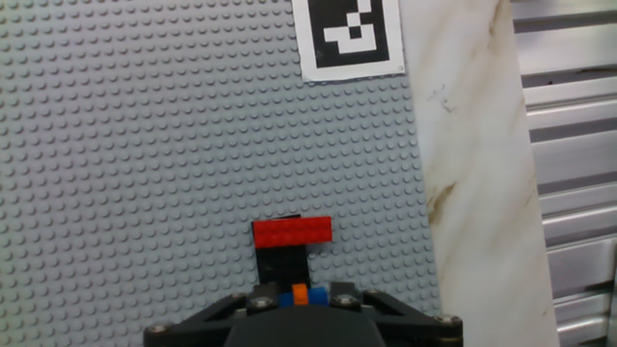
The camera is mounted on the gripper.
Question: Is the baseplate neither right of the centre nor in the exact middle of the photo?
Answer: yes

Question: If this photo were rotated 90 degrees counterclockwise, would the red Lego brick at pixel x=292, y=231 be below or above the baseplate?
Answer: above

